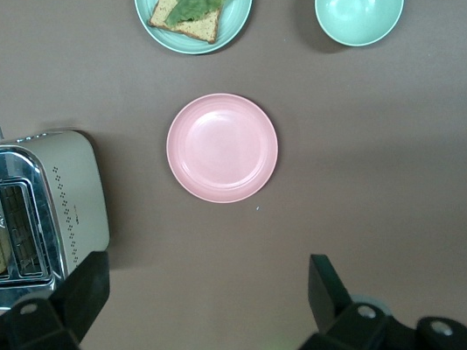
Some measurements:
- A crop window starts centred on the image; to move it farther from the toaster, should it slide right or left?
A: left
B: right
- B
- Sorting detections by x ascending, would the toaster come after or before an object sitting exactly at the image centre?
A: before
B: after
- A
